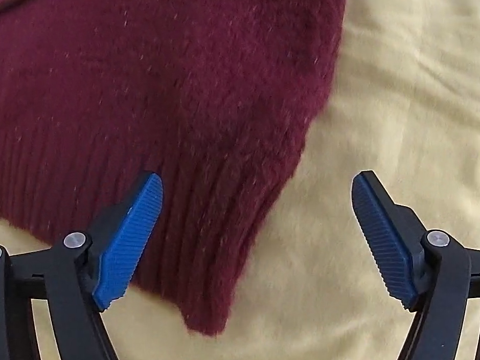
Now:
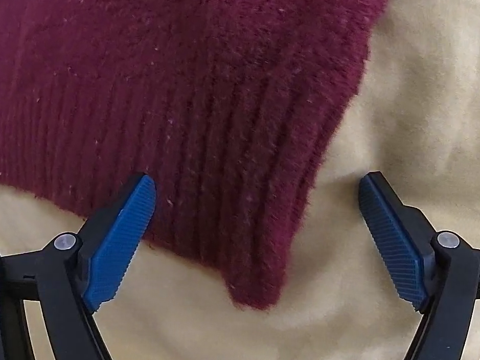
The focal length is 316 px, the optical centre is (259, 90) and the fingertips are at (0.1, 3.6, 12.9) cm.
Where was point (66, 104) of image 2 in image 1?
[47, 150]
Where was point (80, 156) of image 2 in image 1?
[59, 199]
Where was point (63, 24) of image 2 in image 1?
[48, 73]
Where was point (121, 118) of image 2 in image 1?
[98, 172]
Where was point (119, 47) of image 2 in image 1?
[99, 107]
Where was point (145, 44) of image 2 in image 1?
[124, 110]
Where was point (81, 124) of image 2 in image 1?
[60, 171]
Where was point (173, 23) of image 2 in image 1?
[149, 96]
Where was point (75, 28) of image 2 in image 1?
[60, 80]
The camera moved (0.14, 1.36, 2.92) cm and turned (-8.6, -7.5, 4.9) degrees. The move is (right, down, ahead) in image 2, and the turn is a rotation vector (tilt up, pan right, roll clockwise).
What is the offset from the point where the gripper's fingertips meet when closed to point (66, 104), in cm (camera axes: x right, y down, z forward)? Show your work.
In image 1: (47, 150)
Lens distortion: too large to triangulate
Depth ≈ 15.5 cm
Right of the camera ≈ -11.0 cm
Down from the camera ≈ 0.8 cm
From the fingertips = (right, down, depth) − fingertips = (-11.0, 0.8, 15.5) − (0.1, 3.6, 12.9) = (-11.1, -2.8, 2.6) cm
Would closing now pinch that exact spot? no
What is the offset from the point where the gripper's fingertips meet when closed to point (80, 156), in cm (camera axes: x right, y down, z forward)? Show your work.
In image 1: (59, 199)
Lens distortion: too large to triangulate
Depth ≈ 14.3 cm
Right of the camera ≈ -9.4 cm
Down from the camera ≈ 3.5 cm
From the fingertips = (right, down, depth) − fingertips = (-9.4, 3.5, 14.3) − (0.1, 3.6, 12.9) = (-9.5, -0.1, 1.4) cm
Would closing now pinch that exact spot? no
